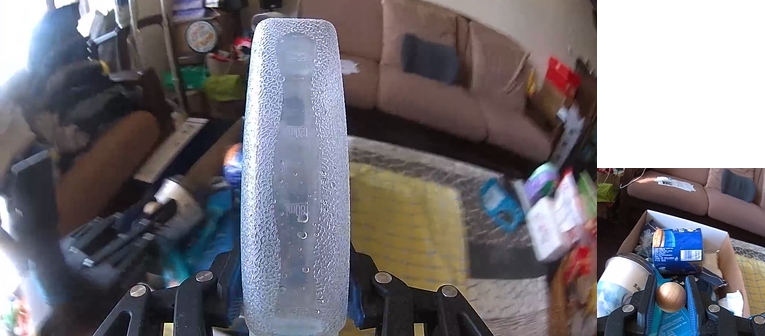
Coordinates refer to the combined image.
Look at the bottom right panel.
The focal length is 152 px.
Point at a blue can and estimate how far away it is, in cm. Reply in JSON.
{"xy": [678, 251], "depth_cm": 28.5}
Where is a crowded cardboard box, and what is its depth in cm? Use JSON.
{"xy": [728, 240], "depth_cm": 40.3}
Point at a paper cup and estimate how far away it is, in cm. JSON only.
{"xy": [618, 281], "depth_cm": 16.4}
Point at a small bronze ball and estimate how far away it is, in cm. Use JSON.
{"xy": [671, 297], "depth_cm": 9.9}
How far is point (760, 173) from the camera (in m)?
1.369
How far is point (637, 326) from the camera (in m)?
0.067
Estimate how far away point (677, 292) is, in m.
0.101
